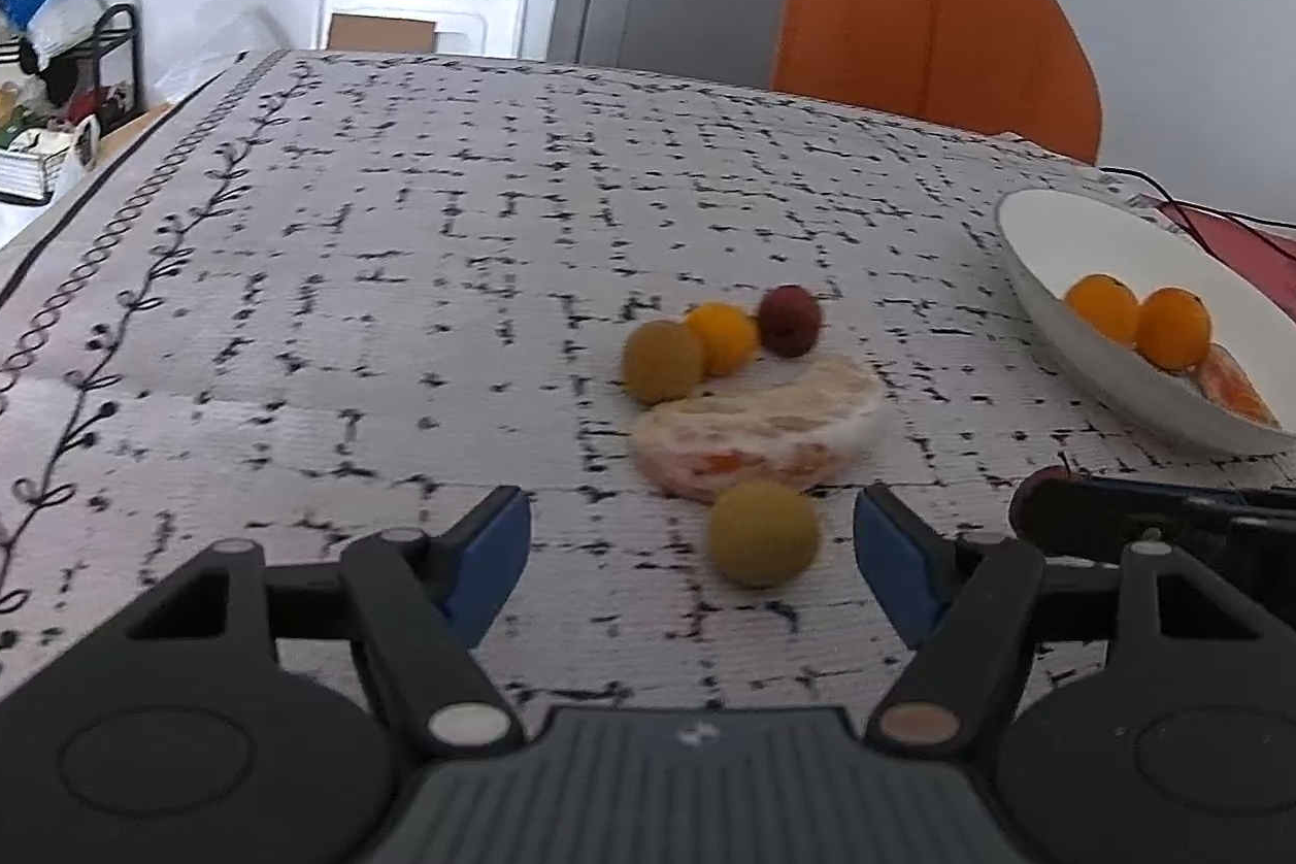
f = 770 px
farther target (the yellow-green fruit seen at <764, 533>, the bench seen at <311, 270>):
The bench
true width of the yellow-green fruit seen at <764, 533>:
3 cm
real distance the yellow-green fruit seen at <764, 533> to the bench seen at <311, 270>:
17 cm
